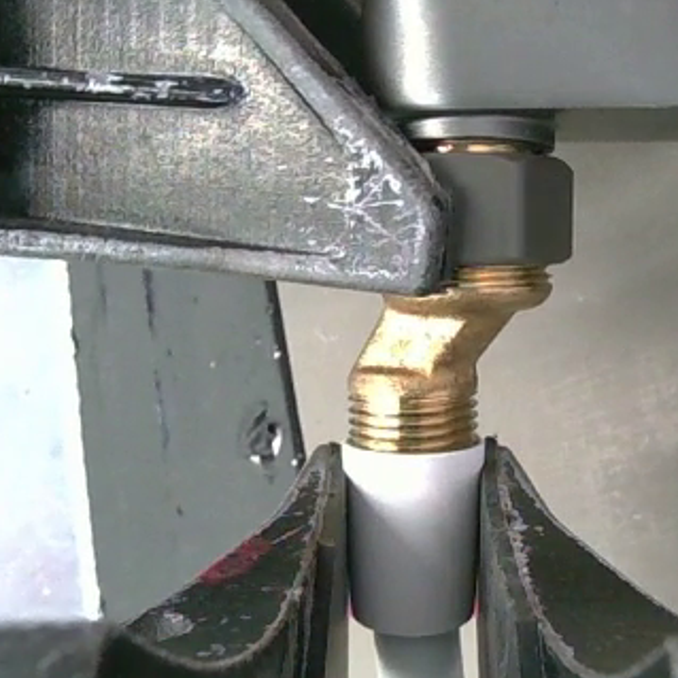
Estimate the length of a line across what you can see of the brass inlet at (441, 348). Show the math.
True size ≈ 3.0 cm
Opposite edges: (391, 451), (481, 268)
Apparent size = √((481 - 391)² + (451 - 268)²) = 204 px
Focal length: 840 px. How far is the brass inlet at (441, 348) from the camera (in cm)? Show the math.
Depth = focal length · true size / apparent size = 840 · 3.0 / 204 = 12.4 cm
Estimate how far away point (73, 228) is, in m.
0.12
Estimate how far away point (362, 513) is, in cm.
11.0
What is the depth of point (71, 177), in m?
0.12
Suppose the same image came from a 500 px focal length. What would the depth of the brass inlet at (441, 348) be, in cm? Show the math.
Depth = focal length · true size / apparent size = 500 · 3.0 / 204 = 7.4 cm
